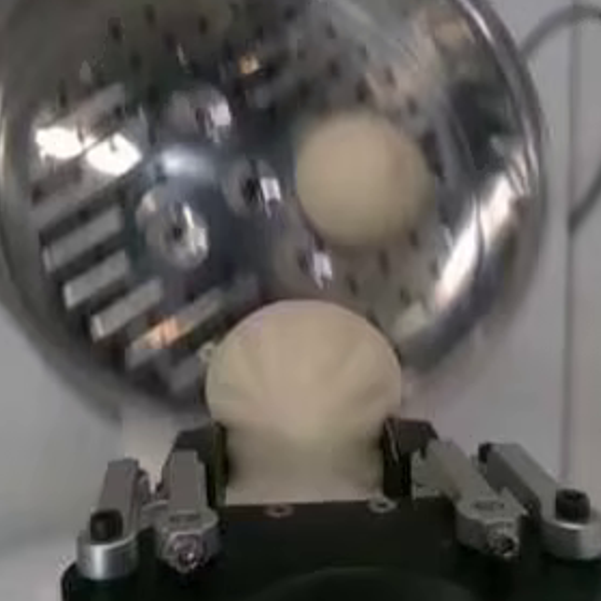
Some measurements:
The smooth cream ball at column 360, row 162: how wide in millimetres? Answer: Probably around 71 millimeters.
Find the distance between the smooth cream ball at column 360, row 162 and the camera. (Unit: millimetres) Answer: 374 millimeters, roughly.
